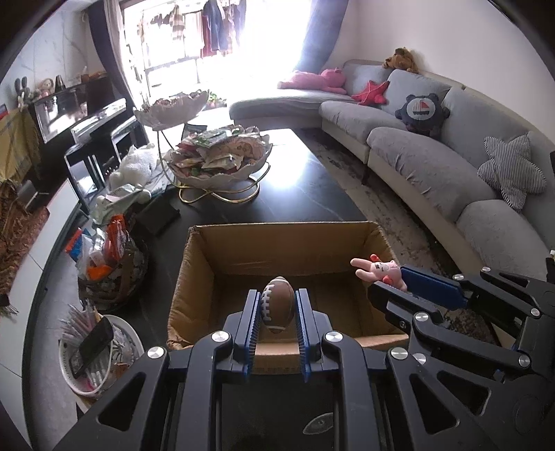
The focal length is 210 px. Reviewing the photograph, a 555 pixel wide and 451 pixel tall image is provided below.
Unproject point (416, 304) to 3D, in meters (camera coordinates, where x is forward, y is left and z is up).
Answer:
(0.091, -0.072, -0.033)

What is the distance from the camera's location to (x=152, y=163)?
579 millimetres

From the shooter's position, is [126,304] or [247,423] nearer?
[247,423]

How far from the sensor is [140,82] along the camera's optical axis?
7.580 feet

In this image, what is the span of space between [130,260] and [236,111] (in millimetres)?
1602

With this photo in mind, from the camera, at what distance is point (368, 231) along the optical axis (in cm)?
25.4

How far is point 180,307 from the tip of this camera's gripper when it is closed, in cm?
11.4

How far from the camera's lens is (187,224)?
0.48 metres

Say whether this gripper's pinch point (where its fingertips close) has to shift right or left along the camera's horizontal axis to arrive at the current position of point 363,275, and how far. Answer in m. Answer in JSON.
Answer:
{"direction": "right", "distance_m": 0.054}

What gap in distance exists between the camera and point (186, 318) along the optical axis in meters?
0.19

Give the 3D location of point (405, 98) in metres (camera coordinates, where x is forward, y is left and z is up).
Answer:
(1.150, -0.983, 1.100)

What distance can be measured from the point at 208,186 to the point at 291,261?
28.4 centimetres

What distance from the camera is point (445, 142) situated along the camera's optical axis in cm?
95.6

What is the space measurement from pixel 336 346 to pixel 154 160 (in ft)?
2.45

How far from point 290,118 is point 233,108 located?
0.49m

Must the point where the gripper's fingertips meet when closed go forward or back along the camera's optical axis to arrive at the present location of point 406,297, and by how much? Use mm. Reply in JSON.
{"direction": "back", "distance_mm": 32}

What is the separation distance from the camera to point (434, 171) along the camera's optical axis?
0.68 m

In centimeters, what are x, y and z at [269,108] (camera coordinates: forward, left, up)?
(150.8, 6.7, 108.8)

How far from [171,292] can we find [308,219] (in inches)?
12.93

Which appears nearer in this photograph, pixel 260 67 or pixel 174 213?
pixel 174 213

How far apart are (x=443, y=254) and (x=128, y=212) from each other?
133.8cm

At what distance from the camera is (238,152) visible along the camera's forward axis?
478 mm

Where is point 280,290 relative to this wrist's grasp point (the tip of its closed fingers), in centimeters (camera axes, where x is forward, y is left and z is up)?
(-1.8, -0.2, 0.8)

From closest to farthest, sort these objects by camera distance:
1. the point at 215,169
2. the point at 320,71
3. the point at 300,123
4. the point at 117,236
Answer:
1. the point at 117,236
2. the point at 215,169
3. the point at 300,123
4. the point at 320,71

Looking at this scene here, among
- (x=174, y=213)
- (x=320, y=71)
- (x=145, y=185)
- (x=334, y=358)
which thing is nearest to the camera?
(x=334, y=358)

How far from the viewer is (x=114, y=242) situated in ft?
0.99

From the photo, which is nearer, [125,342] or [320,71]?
[125,342]
